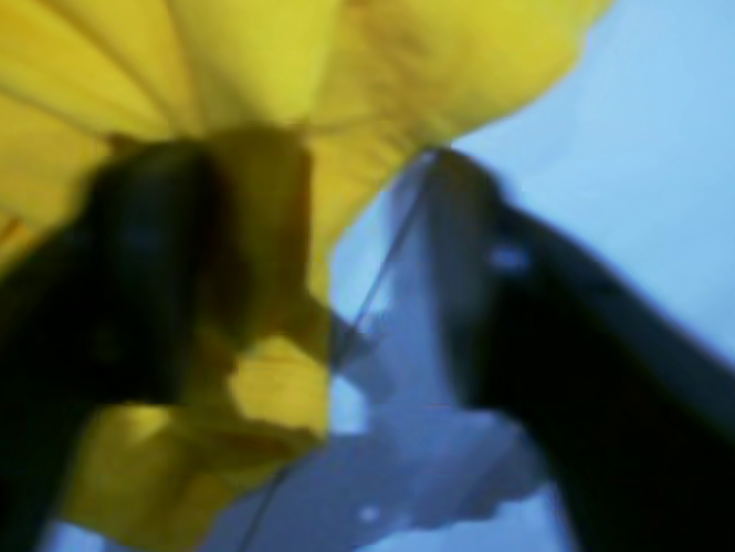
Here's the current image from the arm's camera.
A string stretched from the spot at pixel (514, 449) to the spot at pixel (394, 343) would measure 41 millimetres.
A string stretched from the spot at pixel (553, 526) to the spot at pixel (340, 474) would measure 56 millimetres.
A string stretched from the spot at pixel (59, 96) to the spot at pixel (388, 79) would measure 56 millimetres.
